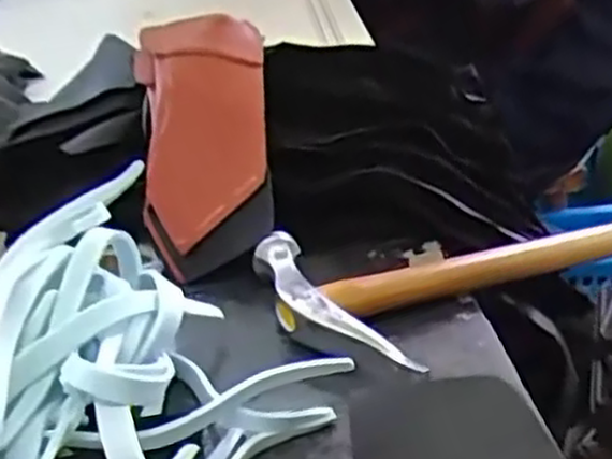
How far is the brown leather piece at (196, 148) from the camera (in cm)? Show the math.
Opposite edges: (196, 16), (212, 272)
Physical size ≈ 15.1 cm
Size in pixels = √((212 - 196)² + (272 - 16)²) = 256 px
Focal length ≈ 840 px
Depth = focal length · physical size / size in pixels = 840 · 15.1 / 256 = 49.5 cm
